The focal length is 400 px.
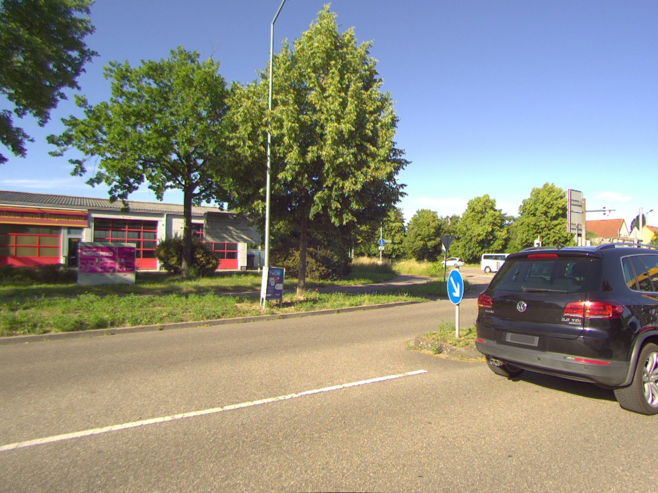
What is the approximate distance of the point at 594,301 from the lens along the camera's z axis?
3.80 m

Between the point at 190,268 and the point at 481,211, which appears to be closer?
the point at 190,268

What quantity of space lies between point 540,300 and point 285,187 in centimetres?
960

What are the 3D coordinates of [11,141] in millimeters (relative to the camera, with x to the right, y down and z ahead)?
(-7798, -2487, 10241)

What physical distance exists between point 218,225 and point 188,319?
44.2 feet

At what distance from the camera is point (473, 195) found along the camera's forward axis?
70557mm

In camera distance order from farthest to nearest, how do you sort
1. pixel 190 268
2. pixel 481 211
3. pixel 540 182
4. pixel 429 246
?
pixel 429 246 → pixel 481 211 → pixel 540 182 → pixel 190 268

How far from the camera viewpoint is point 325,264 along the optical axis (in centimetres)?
2214

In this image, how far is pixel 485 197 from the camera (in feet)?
227

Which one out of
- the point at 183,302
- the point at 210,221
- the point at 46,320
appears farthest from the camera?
the point at 210,221

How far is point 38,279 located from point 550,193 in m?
62.4

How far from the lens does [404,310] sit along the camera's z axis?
474 inches

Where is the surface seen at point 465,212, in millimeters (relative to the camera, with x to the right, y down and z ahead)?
(24361, -5817, 71394)

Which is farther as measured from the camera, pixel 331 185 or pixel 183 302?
pixel 331 185

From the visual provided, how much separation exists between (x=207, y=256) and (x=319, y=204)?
880 cm

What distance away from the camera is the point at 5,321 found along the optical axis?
831 cm

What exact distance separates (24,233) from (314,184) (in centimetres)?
2205

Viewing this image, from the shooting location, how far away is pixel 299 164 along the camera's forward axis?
40.2 ft

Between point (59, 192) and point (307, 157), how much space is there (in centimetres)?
2955

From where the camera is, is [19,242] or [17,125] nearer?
[17,125]

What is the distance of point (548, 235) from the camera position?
58672 mm

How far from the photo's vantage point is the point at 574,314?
3965 millimetres

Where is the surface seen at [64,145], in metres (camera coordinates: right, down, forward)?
(-11.15, -4.09, 17.52)
